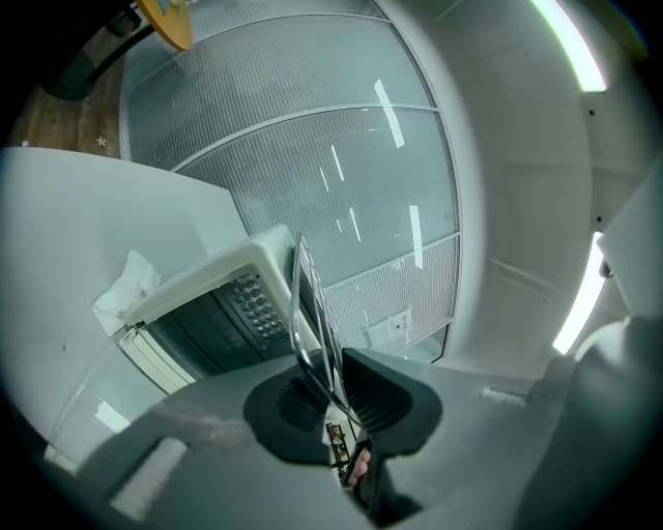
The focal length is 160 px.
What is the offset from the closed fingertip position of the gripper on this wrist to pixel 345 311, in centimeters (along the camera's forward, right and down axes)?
(104.0, 7.1, 27.5)

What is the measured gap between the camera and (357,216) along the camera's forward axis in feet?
3.088

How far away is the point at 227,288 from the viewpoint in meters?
0.355

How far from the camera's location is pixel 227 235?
1.871ft

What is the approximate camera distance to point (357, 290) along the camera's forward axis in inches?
43.76

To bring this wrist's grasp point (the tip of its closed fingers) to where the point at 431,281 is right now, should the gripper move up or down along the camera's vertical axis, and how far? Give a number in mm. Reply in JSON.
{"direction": "down", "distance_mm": 68}

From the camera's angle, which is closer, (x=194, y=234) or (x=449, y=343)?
(x=194, y=234)

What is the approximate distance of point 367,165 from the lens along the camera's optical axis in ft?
2.782

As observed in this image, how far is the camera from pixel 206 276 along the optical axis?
0.402ft

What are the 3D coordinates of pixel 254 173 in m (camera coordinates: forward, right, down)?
(0.734, -0.447, -0.524)

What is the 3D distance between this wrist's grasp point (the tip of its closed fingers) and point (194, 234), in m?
0.508

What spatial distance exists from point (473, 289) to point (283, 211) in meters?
2.173

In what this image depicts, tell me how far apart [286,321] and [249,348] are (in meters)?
0.328

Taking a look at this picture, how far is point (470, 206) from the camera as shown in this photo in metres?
1.130

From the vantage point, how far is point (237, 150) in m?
0.665

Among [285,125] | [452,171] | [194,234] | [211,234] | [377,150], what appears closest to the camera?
[194,234]

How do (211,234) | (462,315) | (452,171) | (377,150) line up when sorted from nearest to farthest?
(211,234), (377,150), (452,171), (462,315)

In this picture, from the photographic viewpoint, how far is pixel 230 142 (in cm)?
63.6

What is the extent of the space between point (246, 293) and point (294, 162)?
764 mm

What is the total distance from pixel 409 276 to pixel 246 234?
119.1 centimetres

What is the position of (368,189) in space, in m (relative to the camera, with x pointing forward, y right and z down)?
(0.900, 0.206, -0.483)

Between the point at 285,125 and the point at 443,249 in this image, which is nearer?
the point at 285,125

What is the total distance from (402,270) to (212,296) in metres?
1.167

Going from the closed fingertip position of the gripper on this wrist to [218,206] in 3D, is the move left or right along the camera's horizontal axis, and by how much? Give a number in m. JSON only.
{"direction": "left", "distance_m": 0.507}

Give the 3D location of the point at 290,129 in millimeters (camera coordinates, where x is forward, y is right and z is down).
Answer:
(690, -249, -773)

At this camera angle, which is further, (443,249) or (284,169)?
(443,249)

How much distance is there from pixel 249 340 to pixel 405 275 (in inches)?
44.76
